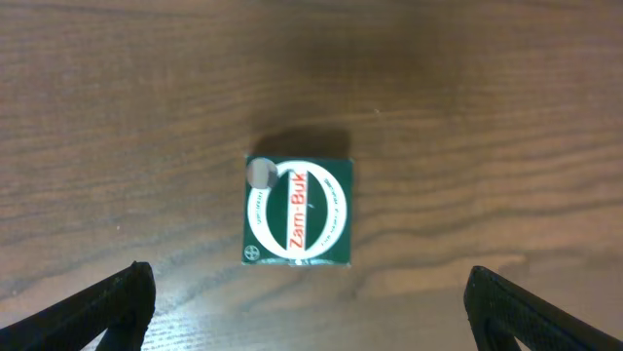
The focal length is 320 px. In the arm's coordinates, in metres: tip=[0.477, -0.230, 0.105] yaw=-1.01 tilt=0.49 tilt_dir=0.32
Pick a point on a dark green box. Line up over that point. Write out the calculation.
Dark green box: pixel (297, 213)
Spot straight below the gripper: (290, 242)
Error right in the picture ~ 0.003 m
Error up in the picture ~ 0.017 m
Picture right, in the arm's axes = (cos(yaw), sin(yaw)) = (cos(-1.01), sin(-1.01)) = (0.532, -0.847)
Picture up, in the arm's axes = (-sin(yaw), cos(yaw)) = (0.847, 0.532)
Move = error right * picture right + error up * picture up = 0.003 * (0.532, -0.847) + 0.017 * (0.847, 0.532) = (0.016, 0.007) m
Goal = tip + move = (0.477, -0.230) + (0.016, 0.007) = (0.493, -0.223) m
Length of the move = sqrt(0.016**2 + 0.007**2) = 0.017 m
Lined up to begin with (within 0.02 m)? 0.017 < 0.02, so yes
